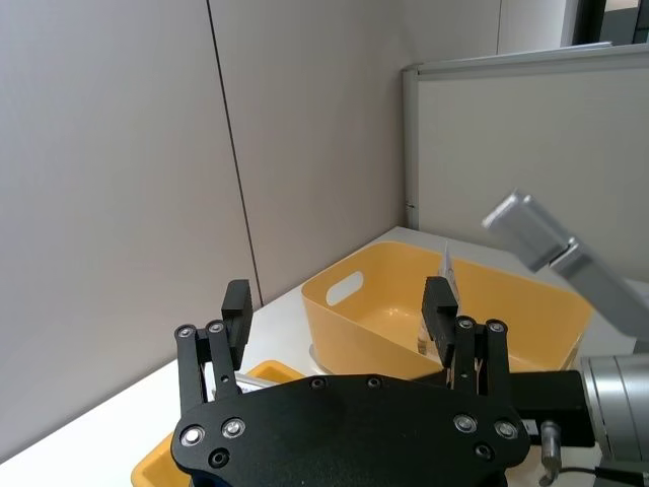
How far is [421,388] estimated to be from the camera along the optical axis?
0.12m

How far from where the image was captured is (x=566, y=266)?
0.679ft

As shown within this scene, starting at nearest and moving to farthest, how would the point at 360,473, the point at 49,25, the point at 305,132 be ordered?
the point at 360,473 → the point at 49,25 → the point at 305,132

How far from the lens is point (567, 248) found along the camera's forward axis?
0.21 m

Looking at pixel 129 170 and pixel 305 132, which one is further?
pixel 305 132

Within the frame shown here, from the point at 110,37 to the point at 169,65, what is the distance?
0.231 ft

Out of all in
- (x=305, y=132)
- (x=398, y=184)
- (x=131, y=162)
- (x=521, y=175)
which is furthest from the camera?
(x=398, y=184)

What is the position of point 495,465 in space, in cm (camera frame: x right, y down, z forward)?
(4.3, 5.5, 9.8)

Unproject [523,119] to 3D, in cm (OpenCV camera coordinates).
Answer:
(36.3, -22.7, 71.8)

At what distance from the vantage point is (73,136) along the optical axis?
0.43m

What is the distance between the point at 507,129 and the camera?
744mm

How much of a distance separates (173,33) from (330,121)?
1.020 feet

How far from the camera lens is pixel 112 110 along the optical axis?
0.45m

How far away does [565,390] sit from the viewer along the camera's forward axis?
8.95 inches

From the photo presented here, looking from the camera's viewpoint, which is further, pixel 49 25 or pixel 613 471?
pixel 49 25

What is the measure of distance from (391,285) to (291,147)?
10.99 inches

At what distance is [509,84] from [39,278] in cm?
77.5

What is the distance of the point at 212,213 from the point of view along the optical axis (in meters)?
0.59

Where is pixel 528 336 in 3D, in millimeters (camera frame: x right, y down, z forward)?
(259, 115, 499)

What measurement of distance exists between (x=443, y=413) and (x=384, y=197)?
0.84 m

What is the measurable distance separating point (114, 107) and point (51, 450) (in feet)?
1.32

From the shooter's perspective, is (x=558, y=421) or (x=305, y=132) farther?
(x=305, y=132)

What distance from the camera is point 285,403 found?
0.12m
